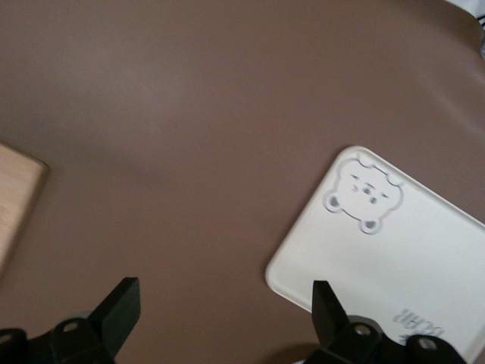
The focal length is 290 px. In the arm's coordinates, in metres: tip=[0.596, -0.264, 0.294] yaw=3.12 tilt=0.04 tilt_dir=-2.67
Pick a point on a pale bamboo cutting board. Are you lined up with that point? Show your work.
Pale bamboo cutting board: at (23, 174)
Where the gripper would land: (232, 211)
Error right in the image ≈ -0.311 m
Error up in the image ≈ 0.066 m
Image right, in the arm's axes = (cos(yaw), sin(yaw)) = (cos(3.12), sin(3.12)) = (-1.000, 0.022)
Image up, in the arm's axes = (-sin(yaw), cos(yaw)) = (-0.022, -1.000)
Move = error right × image right + error up × image up = -0.311 × (-1.000, 0.022) + 0.066 × (-0.022, -1.000) = (0.310, -0.073) m
New position = tip + move = (0.596, -0.264) + (0.310, -0.073) = (0.906, -0.337) m
Distance to move = √(0.310² + (-0.073)²) = 0.318 m
Lined up (within 0.02 m)? 0.318 ≥ 0.02, so no
